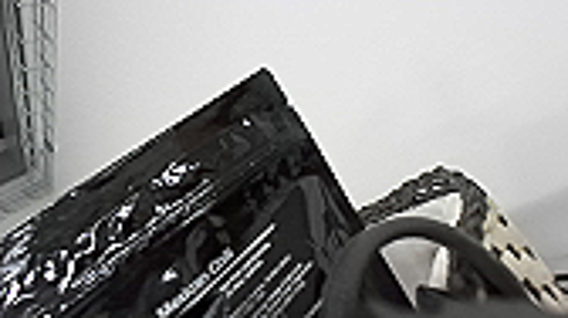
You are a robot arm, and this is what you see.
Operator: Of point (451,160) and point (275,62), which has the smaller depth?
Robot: point (451,160)
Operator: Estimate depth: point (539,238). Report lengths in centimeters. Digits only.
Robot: 26.9
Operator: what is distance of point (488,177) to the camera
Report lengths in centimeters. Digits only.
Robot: 26.8
